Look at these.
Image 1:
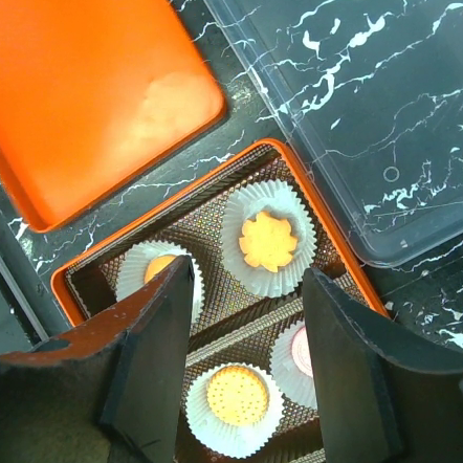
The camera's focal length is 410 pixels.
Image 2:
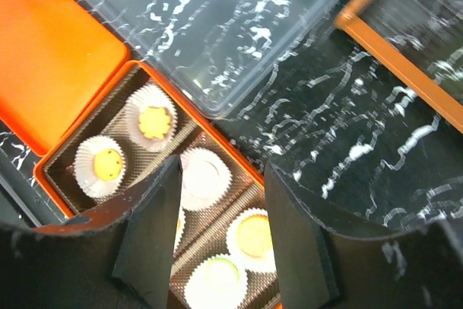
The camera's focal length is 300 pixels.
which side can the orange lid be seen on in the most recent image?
left
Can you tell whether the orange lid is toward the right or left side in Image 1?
left
